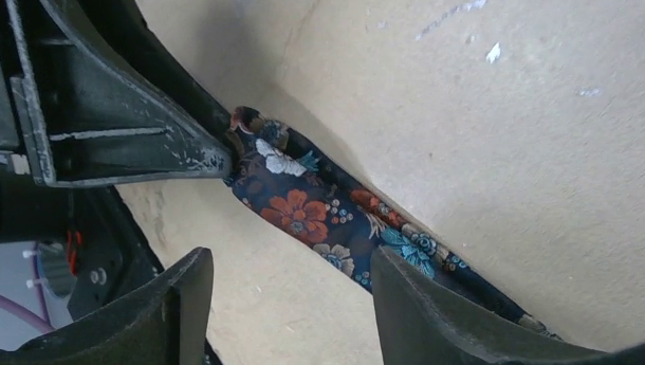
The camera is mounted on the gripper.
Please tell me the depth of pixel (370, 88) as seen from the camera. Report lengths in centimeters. 21.5 cm
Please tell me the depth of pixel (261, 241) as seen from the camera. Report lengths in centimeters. 25.9 cm
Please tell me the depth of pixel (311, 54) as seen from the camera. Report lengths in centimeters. 23.6 cm
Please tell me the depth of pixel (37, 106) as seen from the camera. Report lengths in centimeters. 18.1 cm
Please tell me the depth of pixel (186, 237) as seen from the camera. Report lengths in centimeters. 30.2 cm
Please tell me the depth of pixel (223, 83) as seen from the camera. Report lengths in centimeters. 27.7 cm
